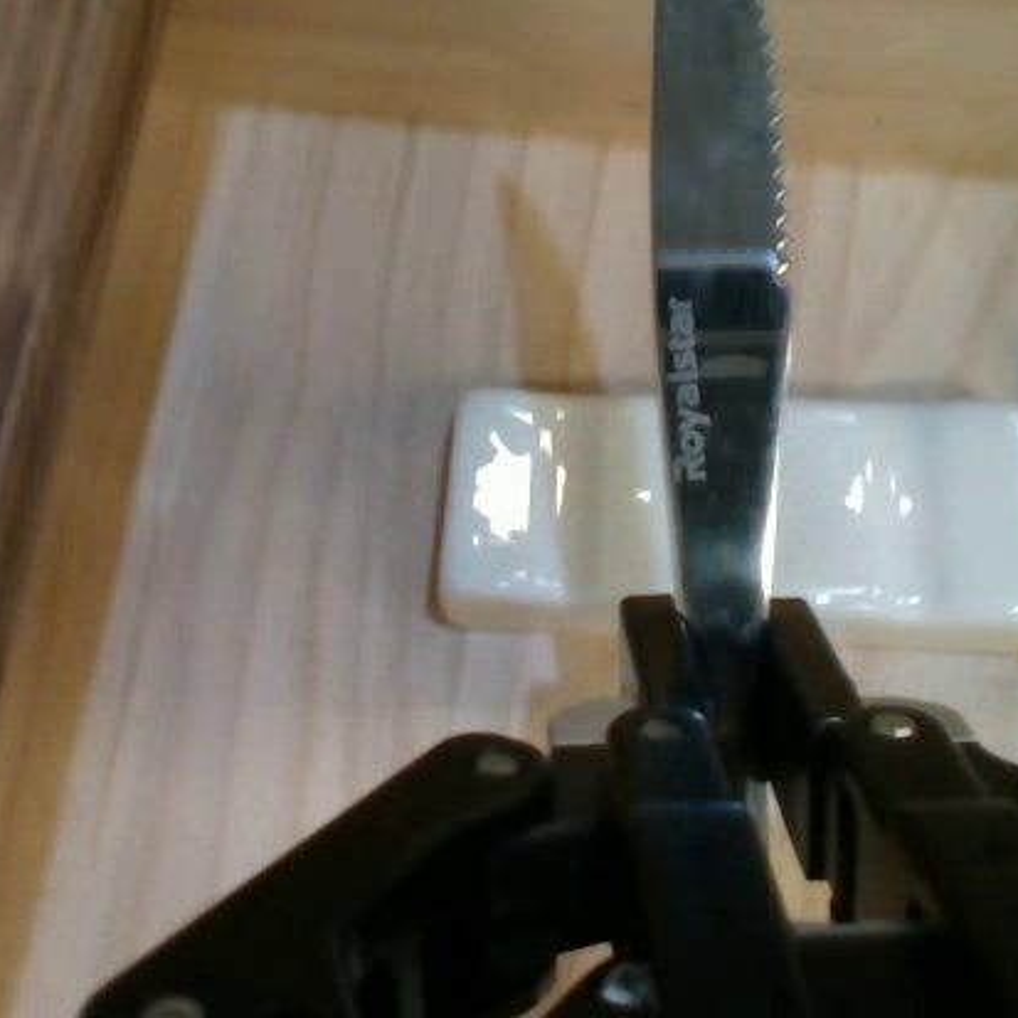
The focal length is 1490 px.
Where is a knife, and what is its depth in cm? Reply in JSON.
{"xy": [723, 301], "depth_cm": 16.2}
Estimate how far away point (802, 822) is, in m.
0.152
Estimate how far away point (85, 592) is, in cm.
29.2
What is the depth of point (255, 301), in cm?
30.6
